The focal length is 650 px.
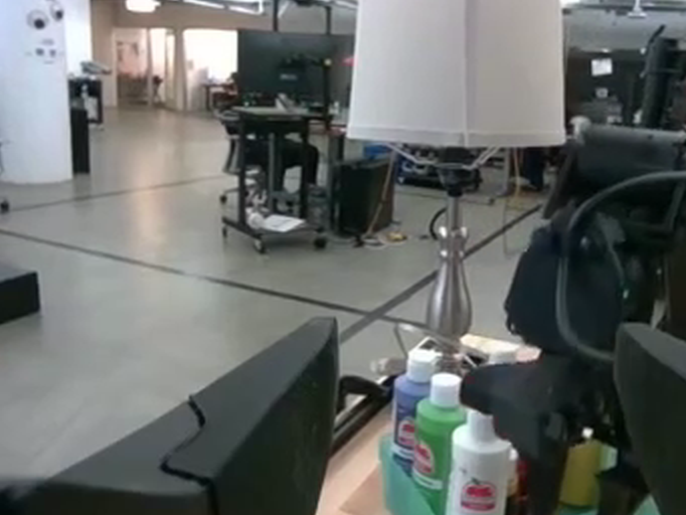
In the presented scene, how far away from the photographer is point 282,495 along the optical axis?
0.263 feet

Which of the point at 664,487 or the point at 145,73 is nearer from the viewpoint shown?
the point at 664,487

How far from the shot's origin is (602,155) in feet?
1.061

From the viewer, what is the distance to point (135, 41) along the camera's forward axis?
19.081 feet

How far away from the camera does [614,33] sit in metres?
4.917

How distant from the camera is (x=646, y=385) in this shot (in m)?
0.090

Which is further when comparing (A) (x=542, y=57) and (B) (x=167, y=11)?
(B) (x=167, y=11)

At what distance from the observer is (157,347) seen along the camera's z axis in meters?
2.580

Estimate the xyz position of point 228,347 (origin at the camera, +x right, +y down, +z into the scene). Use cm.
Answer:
(-43.0, 34.0, 258.4)

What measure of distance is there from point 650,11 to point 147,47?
4.225 metres

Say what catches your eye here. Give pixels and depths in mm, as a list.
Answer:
- tray (435, 513): 550 mm

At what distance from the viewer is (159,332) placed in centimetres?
268.8

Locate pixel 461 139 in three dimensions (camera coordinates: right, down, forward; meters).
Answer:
(0.110, -0.108, 0.588)

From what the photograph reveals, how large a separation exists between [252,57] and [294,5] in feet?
6.379

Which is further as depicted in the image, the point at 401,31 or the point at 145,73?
the point at 145,73

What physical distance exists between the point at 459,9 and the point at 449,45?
3.3cm

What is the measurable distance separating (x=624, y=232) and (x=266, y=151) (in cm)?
364.5

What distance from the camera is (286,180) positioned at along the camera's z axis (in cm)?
402.9
